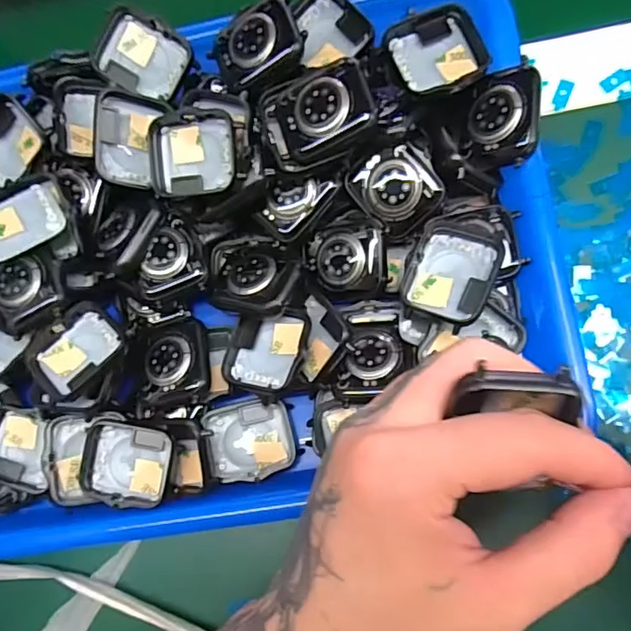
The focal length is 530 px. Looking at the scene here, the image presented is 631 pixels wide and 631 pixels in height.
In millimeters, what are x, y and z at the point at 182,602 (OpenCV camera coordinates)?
(-71, 153, 268)

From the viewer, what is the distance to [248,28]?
268 millimetres

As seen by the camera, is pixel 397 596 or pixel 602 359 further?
pixel 602 359

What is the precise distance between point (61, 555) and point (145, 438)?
7.8cm

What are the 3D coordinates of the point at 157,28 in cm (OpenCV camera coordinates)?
(-7.7, -13.9, 28.3)

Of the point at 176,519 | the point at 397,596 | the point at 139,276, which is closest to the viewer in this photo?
the point at 397,596

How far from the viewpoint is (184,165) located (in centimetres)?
26.9

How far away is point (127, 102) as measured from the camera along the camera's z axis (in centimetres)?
26.8

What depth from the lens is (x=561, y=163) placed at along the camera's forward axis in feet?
0.916

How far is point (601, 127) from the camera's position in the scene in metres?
0.280

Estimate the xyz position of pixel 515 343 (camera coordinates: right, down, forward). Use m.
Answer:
(0.092, 0.014, 0.241)

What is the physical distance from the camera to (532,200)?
25.1 cm

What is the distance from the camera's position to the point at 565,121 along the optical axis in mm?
284

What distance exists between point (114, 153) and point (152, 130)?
0.023 m

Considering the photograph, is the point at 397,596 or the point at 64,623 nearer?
the point at 397,596

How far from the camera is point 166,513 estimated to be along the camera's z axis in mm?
238

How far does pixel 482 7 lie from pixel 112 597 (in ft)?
1.103

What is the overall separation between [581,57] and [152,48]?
22.0 centimetres

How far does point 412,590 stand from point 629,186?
23.4 centimetres

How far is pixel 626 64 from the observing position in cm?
28.7

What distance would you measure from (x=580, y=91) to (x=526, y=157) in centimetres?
7.1

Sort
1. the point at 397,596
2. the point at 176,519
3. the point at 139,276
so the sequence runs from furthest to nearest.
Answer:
the point at 139,276, the point at 176,519, the point at 397,596

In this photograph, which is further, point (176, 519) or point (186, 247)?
point (186, 247)
